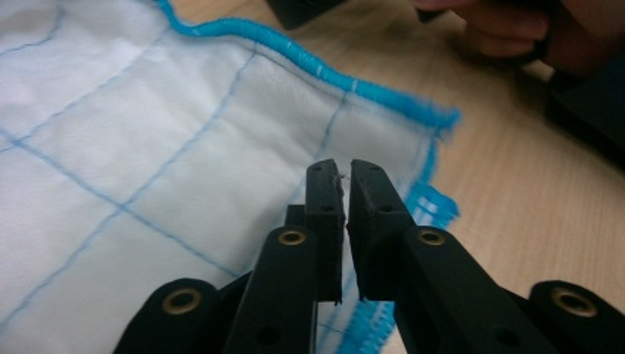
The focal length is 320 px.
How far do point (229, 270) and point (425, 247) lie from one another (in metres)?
0.07

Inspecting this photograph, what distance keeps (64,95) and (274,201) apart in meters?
0.10

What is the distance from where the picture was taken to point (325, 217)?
2.95 inches

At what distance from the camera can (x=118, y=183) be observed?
0.12m

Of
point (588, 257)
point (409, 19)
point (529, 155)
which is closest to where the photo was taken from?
point (588, 257)

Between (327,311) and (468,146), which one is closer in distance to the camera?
(327,311)

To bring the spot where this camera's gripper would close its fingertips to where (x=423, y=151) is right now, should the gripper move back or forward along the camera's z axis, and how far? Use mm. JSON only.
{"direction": "forward", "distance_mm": 41}

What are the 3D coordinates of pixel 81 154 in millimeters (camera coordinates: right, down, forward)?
(-91, -9, 125)

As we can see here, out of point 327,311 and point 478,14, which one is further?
point 478,14

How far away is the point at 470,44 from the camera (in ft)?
0.68

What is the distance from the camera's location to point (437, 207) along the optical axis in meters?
0.14

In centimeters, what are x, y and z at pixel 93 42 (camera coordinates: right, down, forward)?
(-10.7, -6.6, 15.6)

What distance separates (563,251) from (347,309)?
0.342 feet

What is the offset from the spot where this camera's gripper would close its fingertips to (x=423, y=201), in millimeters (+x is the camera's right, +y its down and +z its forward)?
(39, 3, 26)

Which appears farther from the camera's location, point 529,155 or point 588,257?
point 529,155

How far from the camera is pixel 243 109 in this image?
0.15 meters

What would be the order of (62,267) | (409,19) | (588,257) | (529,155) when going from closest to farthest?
(62,267) < (588,257) < (529,155) < (409,19)

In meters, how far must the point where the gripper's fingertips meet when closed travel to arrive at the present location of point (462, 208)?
0.06

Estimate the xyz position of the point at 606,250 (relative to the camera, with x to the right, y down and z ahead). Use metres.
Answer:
(0.132, 0.033, 0.143)

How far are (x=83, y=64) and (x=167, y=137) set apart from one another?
59 mm

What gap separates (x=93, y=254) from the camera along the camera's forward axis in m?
0.11

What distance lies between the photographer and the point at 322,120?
15.1 centimetres

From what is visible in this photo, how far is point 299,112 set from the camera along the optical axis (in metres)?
0.15

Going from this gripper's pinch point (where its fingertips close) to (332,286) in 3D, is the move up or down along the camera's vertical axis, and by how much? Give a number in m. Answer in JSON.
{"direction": "down", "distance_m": 0.019}

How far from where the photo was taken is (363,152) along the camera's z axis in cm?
14.6

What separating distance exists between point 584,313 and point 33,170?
16.6 centimetres

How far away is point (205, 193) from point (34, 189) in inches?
2.37
